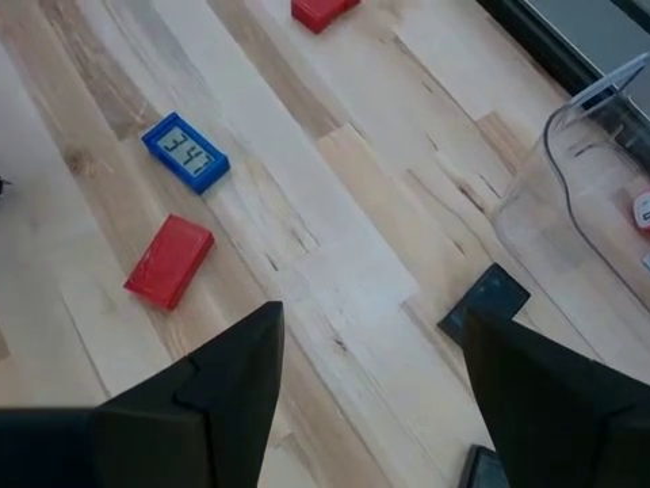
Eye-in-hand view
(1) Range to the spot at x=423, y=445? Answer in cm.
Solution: Close to 29.0 centimeters.
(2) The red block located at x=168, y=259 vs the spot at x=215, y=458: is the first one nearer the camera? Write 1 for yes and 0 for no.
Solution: 0
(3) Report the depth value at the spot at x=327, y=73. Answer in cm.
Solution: Estimated at 39.4 centimeters.
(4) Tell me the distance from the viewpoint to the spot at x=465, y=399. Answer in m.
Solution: Its depth is about 0.301 meters.
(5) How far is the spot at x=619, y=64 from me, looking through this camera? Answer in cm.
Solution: 39.9 centimeters or so.
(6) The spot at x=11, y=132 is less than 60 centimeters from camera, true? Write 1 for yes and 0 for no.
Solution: 1
